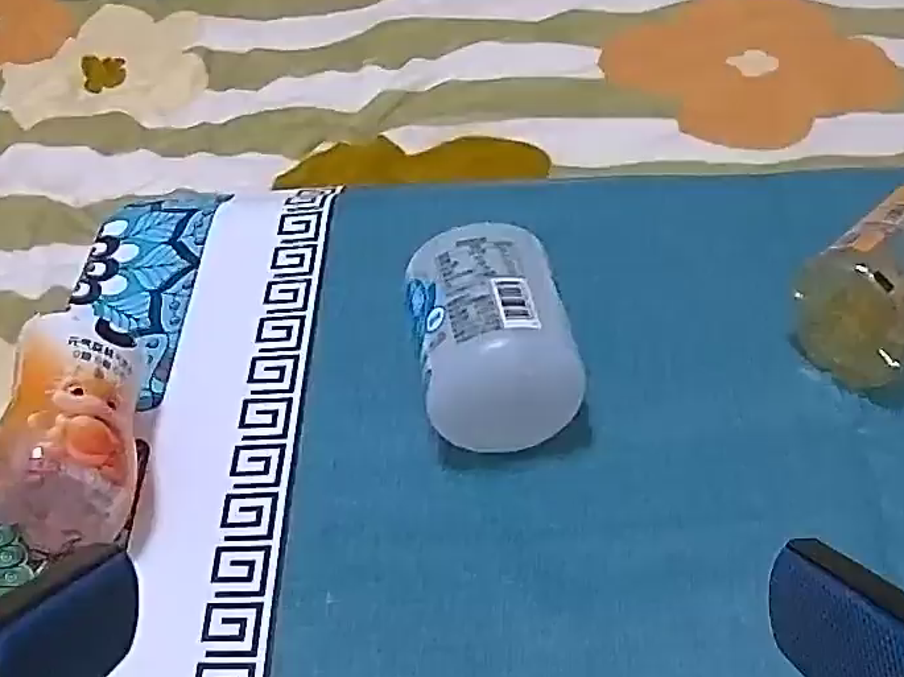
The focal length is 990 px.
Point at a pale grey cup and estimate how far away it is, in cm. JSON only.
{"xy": [492, 337], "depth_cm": 34.6}
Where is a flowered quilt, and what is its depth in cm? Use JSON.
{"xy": [341, 33], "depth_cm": 101.0}
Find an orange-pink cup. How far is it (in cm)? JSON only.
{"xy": [66, 436], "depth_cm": 33.4}
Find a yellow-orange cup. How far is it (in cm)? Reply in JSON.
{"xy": [895, 290], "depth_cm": 34.5}
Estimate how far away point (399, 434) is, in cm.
39.2
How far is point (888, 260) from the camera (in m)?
0.35
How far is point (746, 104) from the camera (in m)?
0.85
